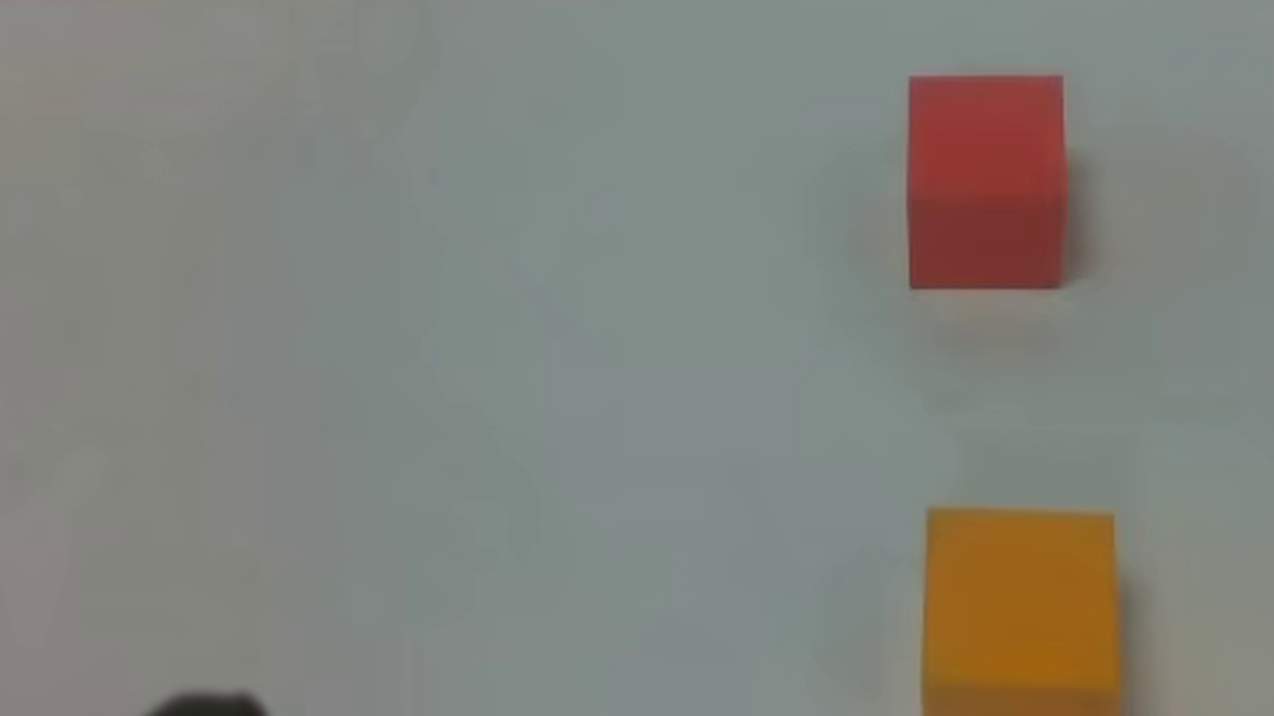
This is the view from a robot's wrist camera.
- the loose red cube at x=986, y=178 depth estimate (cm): 41.7
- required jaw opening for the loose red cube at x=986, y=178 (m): 0.039
